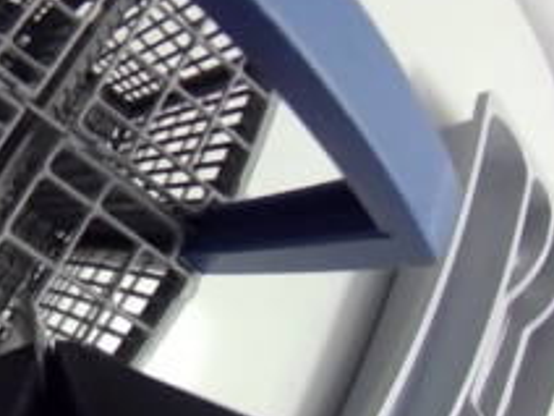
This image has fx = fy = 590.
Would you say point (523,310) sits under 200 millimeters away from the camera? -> No.
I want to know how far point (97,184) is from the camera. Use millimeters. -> 155 millimeters.
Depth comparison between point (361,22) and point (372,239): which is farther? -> Point (372,239).
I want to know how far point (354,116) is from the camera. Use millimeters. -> 80 millimeters.
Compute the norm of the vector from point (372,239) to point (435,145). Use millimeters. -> 23 millimeters.
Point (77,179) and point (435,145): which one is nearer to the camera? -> Point (435,145).
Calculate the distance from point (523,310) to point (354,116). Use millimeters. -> 528 millimeters.
